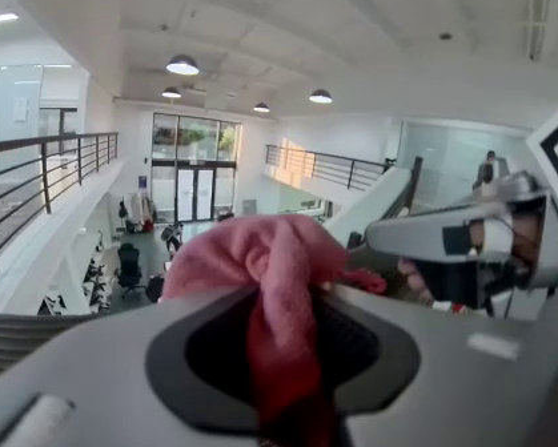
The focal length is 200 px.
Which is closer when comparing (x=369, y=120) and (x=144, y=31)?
(x=144, y=31)

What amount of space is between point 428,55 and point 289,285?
5.269 meters

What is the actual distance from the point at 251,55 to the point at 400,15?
11.465ft

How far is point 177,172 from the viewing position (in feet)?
22.355

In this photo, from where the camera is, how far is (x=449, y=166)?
4.329 m

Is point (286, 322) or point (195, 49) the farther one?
point (195, 49)

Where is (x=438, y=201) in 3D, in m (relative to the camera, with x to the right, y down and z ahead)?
(4.435, -0.423, 4.745)

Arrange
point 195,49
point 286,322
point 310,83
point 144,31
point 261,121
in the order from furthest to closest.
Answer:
point 261,121, point 310,83, point 195,49, point 144,31, point 286,322

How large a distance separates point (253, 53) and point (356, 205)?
14.500 ft

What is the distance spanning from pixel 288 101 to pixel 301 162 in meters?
2.283

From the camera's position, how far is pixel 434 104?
119.22 inches

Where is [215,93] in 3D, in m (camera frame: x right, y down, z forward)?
(-1.847, -3.653, 4.755)

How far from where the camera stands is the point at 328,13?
2318mm

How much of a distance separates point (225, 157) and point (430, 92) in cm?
722.7

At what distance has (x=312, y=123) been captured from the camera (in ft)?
19.724

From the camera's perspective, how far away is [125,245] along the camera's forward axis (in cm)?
396.5

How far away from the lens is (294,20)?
263.2cm

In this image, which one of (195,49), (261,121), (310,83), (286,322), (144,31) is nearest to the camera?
(286,322)

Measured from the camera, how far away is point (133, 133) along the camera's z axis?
17.049ft

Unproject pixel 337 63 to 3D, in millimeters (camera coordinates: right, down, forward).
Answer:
(1631, -4185, 4135)

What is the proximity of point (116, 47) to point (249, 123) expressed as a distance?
547.8cm

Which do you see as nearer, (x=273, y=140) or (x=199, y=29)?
(x=199, y=29)

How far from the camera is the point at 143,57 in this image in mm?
3641
